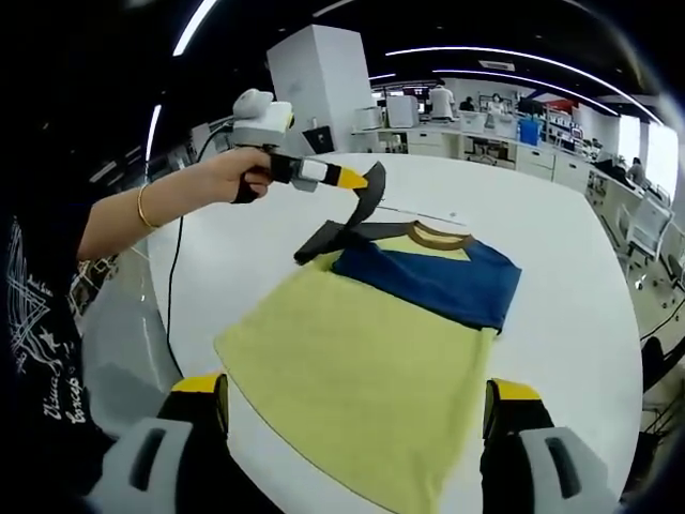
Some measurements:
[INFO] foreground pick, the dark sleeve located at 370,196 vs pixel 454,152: The dark sleeve located at 370,196
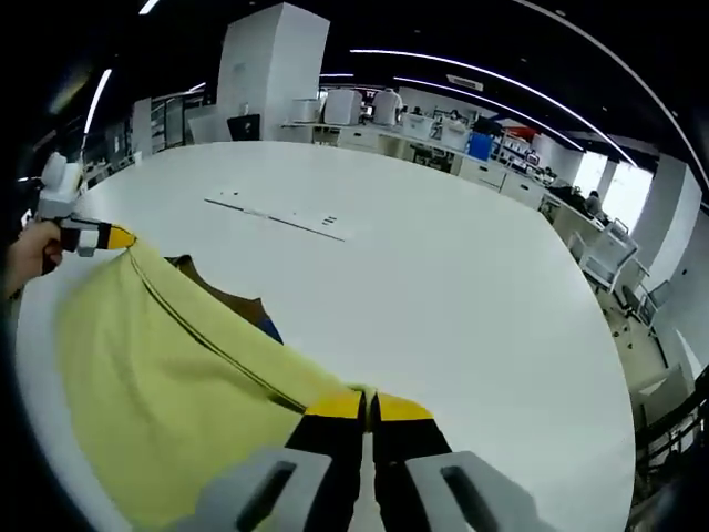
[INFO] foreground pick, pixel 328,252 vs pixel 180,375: Pixel 180,375
